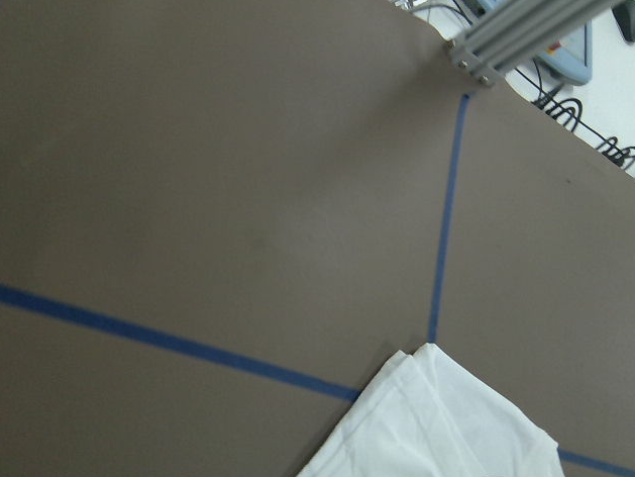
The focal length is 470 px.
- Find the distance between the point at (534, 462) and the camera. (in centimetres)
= 43.0
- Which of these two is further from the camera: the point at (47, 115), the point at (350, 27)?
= point at (350, 27)
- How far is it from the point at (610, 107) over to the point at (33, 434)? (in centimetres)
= 99.8
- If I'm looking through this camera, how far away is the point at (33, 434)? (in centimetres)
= 25.2
